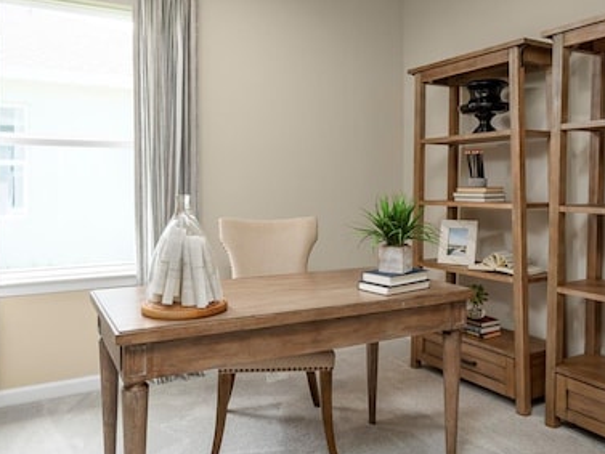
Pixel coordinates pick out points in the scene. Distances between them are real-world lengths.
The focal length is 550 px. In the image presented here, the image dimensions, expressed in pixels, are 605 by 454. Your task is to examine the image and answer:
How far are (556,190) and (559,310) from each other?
0.58 metres

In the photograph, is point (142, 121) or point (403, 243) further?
point (142, 121)

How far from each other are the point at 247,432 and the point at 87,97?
81.7 inches

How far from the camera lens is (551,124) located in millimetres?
2655

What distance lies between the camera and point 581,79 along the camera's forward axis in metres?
2.84

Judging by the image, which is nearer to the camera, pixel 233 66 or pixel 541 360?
pixel 541 360

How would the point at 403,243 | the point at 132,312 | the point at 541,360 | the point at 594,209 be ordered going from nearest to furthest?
the point at 132,312 → the point at 403,243 → the point at 594,209 → the point at 541,360

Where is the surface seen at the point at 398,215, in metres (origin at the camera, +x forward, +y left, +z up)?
(2.04, -0.36, 0.04)

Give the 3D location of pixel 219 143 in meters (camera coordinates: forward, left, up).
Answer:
(3.46, 0.52, 0.53)

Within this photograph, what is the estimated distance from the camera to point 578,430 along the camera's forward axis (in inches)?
102

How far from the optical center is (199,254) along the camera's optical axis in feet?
5.45

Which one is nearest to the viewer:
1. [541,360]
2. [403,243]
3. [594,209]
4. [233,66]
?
[403,243]

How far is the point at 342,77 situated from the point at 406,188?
968 mm

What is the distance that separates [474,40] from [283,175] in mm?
1526

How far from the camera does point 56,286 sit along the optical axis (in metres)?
3.07

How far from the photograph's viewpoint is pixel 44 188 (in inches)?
124

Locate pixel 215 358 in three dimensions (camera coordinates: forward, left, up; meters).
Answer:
(1.68, 0.26, -0.40)

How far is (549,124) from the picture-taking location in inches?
111

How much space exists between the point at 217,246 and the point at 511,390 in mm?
1903

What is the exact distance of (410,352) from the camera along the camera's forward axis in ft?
12.2

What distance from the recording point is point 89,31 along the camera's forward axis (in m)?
3.19

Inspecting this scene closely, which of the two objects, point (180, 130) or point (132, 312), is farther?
point (180, 130)

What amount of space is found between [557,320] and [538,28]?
5.39 ft
